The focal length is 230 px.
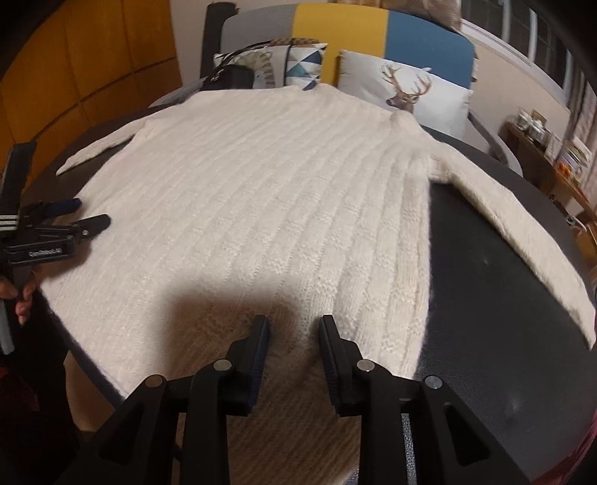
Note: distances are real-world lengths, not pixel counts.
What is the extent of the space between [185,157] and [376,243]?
21.3cm

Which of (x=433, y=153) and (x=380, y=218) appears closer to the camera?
(x=380, y=218)

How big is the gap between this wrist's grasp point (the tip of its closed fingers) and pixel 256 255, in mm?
47

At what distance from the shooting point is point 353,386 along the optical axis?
0.069 m

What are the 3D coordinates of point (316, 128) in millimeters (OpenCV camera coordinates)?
(28, -162, 248)

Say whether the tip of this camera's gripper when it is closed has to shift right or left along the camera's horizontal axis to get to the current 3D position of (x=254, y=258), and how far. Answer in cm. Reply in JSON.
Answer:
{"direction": "left", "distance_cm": 2.4}

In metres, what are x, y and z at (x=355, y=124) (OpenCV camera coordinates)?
(0.081, -0.182, 0.260)

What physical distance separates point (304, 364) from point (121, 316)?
0.374ft

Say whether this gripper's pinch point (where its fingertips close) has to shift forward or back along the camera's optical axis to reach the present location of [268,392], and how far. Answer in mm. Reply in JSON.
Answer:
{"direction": "back", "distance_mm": 32}

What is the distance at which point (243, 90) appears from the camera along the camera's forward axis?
1.140 feet

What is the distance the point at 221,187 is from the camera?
0.176 m

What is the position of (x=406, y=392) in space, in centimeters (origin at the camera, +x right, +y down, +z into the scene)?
(3.9, 4.6, 6.4)

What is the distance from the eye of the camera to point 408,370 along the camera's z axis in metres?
0.100

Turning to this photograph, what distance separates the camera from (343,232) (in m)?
0.146

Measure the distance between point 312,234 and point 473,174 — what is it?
23.5 centimetres

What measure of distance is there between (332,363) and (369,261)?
7.3 centimetres

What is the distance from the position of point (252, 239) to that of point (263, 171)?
0.079 m

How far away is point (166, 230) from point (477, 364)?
0.232 meters

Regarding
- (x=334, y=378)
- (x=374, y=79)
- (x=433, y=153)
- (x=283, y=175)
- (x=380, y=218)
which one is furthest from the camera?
(x=374, y=79)

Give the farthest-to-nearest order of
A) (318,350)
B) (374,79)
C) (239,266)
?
1. (374,79)
2. (239,266)
3. (318,350)

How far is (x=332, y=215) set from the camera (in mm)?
155

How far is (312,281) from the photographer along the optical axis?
126mm

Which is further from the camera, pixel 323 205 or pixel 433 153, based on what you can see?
pixel 433 153

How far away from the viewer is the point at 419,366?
0.102 meters

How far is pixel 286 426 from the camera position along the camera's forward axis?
0.088 m

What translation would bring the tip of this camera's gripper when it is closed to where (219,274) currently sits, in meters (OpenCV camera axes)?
(-0.044, -0.028, 0.000)

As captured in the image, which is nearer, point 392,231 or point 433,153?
point 392,231
